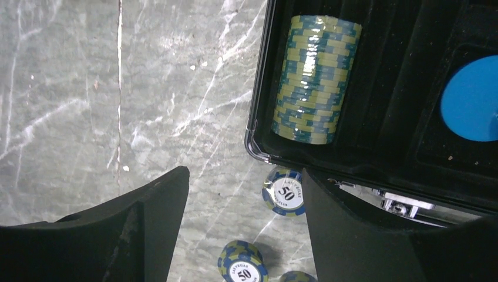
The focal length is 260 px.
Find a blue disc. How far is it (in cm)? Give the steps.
Location: (473, 100)
Edges: (468, 63), (468, 139)
Size in the image = 139 - 63 = 76 px
Physical size ≈ 4.5 cm
Depth = focal length × physical size / size in the image = 260 × 4.5 / 76 = 15.4 cm
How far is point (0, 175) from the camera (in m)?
0.298
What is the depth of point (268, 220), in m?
0.220
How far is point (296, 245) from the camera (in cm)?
21.9
